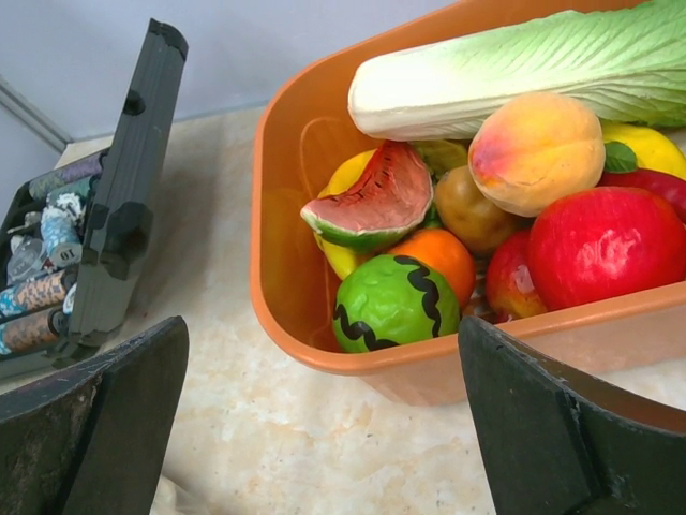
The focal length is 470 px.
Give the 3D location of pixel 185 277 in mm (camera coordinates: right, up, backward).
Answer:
(-191, -24, -559)

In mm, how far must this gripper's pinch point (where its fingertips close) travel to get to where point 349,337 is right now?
132

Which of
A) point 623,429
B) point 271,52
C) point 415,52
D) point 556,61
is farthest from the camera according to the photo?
point 271,52

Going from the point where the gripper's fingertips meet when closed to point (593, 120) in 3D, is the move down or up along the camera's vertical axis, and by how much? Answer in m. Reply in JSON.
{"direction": "up", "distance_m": 0.103}

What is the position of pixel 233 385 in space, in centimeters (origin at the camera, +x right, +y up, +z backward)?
(-10.9, -12.7, -45.5)

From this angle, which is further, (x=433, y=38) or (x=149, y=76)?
(x=149, y=76)

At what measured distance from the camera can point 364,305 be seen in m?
0.276

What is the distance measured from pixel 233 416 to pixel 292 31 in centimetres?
48.3

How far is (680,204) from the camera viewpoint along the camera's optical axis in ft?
0.844

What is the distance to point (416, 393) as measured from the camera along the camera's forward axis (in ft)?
1.015

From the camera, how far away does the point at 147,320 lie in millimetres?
546

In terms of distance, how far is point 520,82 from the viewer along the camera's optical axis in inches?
12.37

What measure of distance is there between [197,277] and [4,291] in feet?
0.820

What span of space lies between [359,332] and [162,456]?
0.537ft

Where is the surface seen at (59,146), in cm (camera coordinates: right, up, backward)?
(-55.6, 21.7, -89.3)

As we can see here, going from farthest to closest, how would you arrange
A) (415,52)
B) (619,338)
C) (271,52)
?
(271,52)
(415,52)
(619,338)

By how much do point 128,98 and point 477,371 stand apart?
44.0 cm

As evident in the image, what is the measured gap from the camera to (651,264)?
224 millimetres

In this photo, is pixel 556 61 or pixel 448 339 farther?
pixel 556 61

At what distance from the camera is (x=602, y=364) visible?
0.309m

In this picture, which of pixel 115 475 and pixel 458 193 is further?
pixel 458 193

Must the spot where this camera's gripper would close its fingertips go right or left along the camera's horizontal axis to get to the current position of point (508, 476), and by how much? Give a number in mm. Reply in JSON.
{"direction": "right", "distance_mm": 45}

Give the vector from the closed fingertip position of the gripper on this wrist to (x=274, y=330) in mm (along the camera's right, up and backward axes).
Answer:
(-32, -20, -113)

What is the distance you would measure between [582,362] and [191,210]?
0.503m

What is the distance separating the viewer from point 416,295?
0.271m

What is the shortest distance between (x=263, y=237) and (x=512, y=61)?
209 millimetres

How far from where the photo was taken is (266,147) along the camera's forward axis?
361 millimetres
